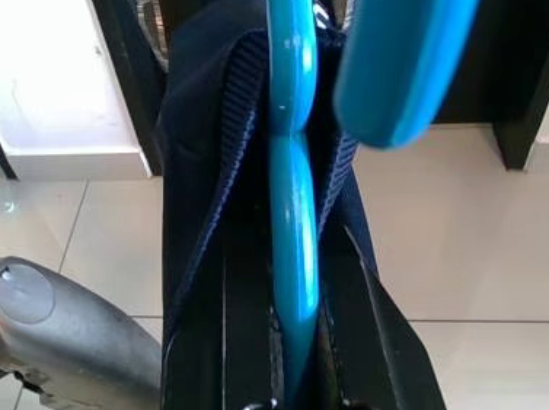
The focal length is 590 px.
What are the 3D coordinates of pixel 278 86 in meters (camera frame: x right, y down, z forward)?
(0.000, -0.014, 0.070)

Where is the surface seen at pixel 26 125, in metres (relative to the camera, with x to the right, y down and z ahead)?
(-0.531, -0.169, 1.219)

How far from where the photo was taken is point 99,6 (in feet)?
3.211

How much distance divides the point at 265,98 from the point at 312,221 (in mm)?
17

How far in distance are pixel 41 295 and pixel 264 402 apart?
0.369m

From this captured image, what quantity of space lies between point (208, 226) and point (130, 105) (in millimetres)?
1120

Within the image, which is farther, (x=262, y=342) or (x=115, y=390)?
(x=115, y=390)

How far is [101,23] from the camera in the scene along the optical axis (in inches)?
39.66

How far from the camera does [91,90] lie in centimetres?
112.9

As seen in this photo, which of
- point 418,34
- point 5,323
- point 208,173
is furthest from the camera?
point 5,323

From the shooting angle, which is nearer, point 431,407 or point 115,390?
point 431,407

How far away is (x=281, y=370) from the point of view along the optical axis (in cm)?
7.0

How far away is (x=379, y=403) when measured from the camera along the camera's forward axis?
6.6 cm

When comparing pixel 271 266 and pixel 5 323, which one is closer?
pixel 271 266

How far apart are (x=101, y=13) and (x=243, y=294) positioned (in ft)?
3.372

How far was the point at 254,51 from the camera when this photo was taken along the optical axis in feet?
0.249

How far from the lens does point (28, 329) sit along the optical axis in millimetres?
376

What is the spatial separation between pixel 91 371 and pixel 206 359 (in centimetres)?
39.5

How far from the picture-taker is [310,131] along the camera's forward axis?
0.076 metres

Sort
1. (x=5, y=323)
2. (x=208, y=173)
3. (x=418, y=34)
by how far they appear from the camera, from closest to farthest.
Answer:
(x=418, y=34), (x=208, y=173), (x=5, y=323)

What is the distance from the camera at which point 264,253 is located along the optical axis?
0.249 ft

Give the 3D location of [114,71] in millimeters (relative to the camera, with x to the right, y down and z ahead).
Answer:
(-306, -253, 1086)
